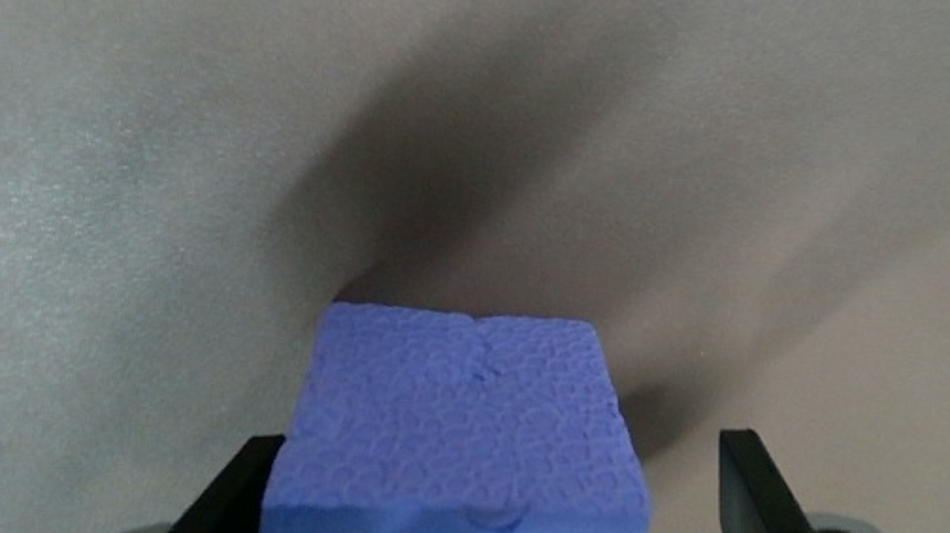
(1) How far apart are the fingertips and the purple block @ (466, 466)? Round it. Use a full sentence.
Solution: The Euclidean distance from the gripper fingertips to the purple block @ (466, 466) is 2 in.
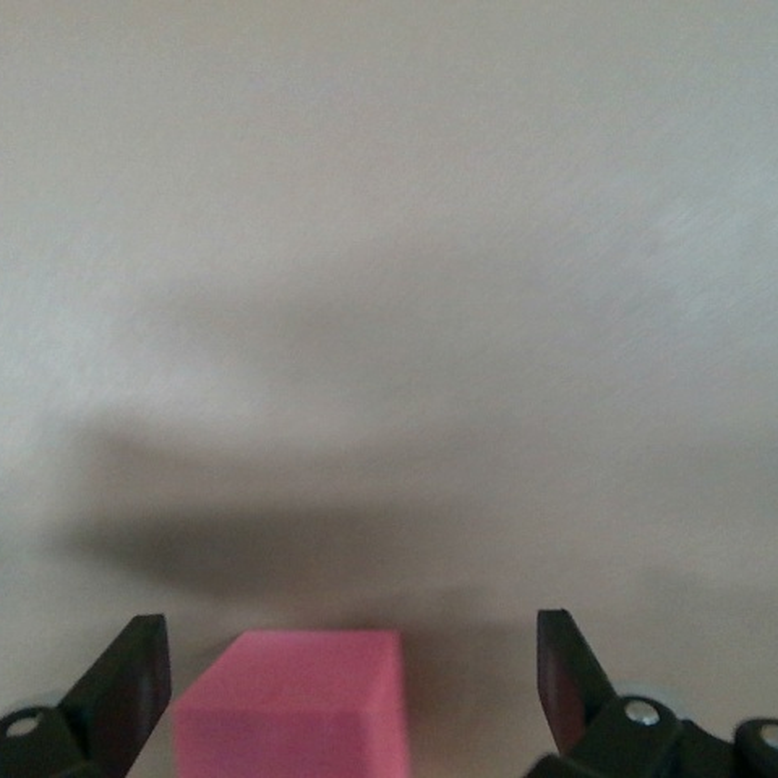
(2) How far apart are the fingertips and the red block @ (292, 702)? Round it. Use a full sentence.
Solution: The Euclidean distance from the gripper fingertips to the red block @ (292, 702) is 1 in.
